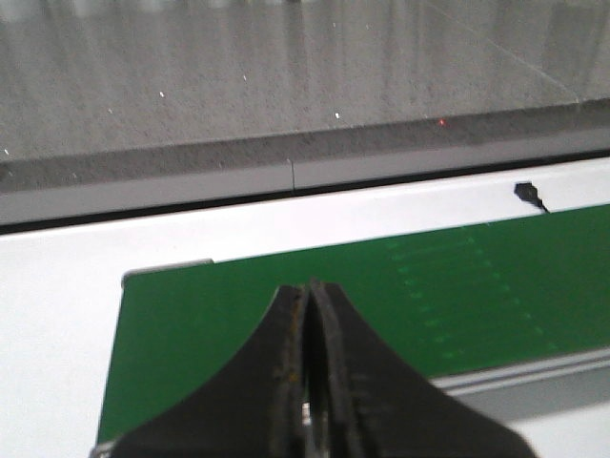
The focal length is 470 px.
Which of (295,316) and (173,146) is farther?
(173,146)

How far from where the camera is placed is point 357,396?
0.069 metres

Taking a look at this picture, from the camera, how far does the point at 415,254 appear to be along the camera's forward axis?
419mm

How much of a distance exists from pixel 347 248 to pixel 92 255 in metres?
0.304

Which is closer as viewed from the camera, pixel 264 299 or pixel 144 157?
pixel 264 299

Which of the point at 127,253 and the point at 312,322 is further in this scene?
the point at 127,253

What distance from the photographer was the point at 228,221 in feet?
1.912

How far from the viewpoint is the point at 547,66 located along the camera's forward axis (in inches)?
27.31

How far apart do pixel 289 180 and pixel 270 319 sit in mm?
511

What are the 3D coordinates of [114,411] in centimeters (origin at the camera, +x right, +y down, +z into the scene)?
(-12.5, 13.3, 30.8)

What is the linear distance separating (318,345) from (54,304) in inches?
18.16

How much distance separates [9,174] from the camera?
53.7 centimetres

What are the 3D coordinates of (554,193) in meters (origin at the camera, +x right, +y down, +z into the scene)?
(0.318, -0.019, 0.603)

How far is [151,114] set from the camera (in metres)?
0.608

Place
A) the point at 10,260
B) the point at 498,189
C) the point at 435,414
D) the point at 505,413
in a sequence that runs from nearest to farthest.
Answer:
the point at 435,414, the point at 505,413, the point at 10,260, the point at 498,189

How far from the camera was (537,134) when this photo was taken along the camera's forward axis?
61.4cm

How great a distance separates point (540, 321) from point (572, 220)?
0.139 m

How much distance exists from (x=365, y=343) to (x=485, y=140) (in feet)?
1.893

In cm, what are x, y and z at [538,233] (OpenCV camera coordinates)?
(21.4, 2.3, 43.3)

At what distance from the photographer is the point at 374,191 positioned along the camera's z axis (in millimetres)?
624

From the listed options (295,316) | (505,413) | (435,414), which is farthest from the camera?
(505,413)

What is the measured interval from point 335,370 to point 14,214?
61.0cm

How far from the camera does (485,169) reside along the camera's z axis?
0.651 m
